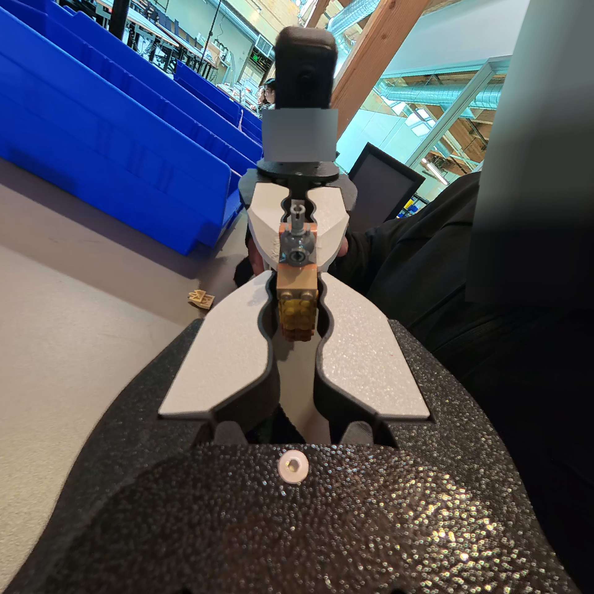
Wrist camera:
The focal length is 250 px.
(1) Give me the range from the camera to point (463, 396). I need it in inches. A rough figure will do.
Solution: 3 in
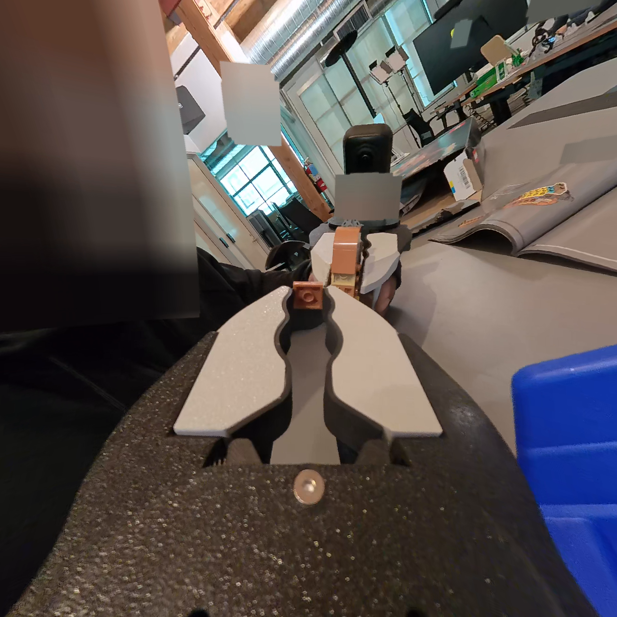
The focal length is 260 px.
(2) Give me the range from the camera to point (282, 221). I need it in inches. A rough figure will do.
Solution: 109 in
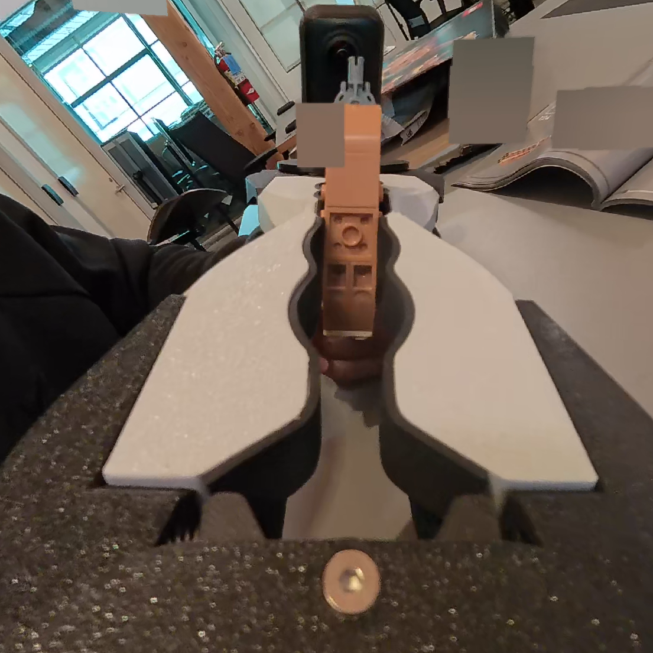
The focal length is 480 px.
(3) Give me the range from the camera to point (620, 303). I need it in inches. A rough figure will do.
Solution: 8 in
